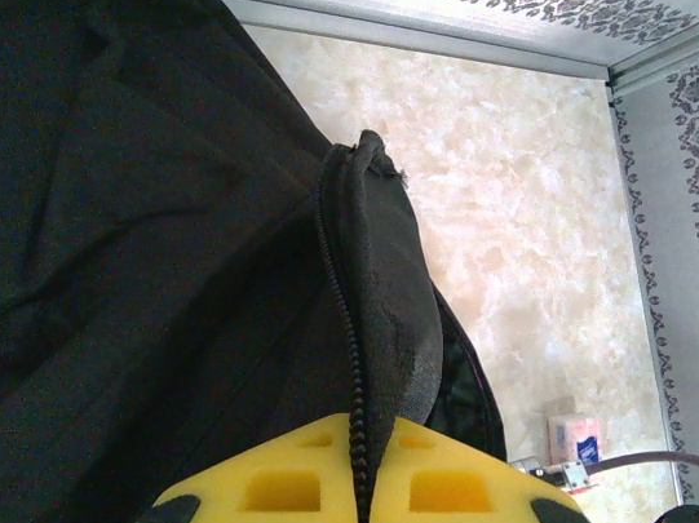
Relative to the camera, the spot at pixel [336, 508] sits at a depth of 6.3 cm.
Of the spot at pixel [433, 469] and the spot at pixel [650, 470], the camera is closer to the spot at pixel [433, 469].
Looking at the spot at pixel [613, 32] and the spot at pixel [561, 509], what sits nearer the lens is the spot at pixel [561, 509].
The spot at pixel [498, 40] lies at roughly 57.2 cm from the camera.
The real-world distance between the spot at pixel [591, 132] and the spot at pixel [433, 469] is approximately 66.4 cm.
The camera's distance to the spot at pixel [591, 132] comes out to 63.4 cm.
